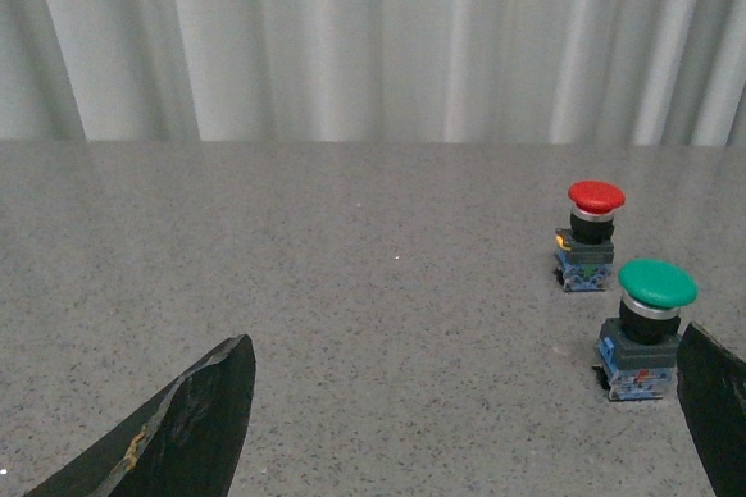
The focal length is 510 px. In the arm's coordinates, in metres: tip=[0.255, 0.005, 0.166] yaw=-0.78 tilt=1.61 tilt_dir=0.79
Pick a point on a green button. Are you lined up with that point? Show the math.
Green button: pixel (647, 327)
Where the gripper would land if it went straight down: below the picture
Error right in the picture ~ 0.115 m
Error up in the picture ~ 0.132 m
Picture right, in the arm's axes = (cos(yaw), sin(yaw)) = (cos(-0.78), sin(-0.78)) = (0.711, -0.703)
Picture up, in the arm's axes = (-sin(yaw), cos(yaw)) = (0.703, 0.711)
Move = error right * picture right + error up * picture up = 0.115 * (0.711, -0.703) + 0.132 * (0.703, 0.711) = (0.175, 0.013) m
Target = tip + move = (0.255, 0.005) + (0.175, 0.013) = (0.430, 0.018) m
Distance to move = sqrt(0.175**2 + 0.013**2) = 0.175 m
Lined up (within 0.02 m)? 0.175 >= 0.02, so no
